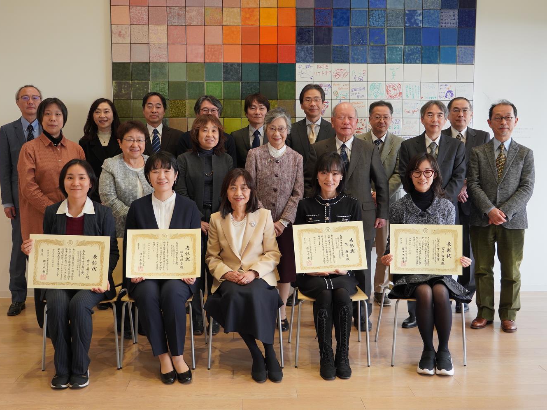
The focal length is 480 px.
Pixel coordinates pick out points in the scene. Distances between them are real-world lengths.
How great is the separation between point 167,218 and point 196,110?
135 cm

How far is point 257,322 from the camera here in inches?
113

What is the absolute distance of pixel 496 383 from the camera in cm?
286

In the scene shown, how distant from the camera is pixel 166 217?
3159 millimetres

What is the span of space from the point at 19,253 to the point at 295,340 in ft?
8.65

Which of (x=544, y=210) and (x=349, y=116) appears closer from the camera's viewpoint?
(x=349, y=116)

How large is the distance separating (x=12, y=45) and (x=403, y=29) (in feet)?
12.2

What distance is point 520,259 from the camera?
3825 mm

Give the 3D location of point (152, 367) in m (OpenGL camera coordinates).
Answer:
(-0.78, -1.04, -3.11)

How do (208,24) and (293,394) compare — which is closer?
(293,394)

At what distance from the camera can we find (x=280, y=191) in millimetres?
3584

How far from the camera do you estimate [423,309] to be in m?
2.99

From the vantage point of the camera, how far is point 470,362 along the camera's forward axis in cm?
315

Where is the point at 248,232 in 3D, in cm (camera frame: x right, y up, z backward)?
(-16, -18, -316)

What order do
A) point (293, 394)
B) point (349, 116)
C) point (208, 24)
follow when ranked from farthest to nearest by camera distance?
1. point (208, 24)
2. point (349, 116)
3. point (293, 394)

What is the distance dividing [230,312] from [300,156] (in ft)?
4.39

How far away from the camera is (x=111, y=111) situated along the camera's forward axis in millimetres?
4165

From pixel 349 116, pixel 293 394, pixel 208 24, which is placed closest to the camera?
pixel 293 394

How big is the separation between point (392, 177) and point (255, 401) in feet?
7.33

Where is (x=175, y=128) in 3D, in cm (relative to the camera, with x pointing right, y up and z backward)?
(-93, 72, -458)

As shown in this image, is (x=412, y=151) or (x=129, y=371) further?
(x=412, y=151)

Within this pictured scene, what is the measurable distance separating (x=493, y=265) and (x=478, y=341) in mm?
662

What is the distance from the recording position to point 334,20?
15.3 feet
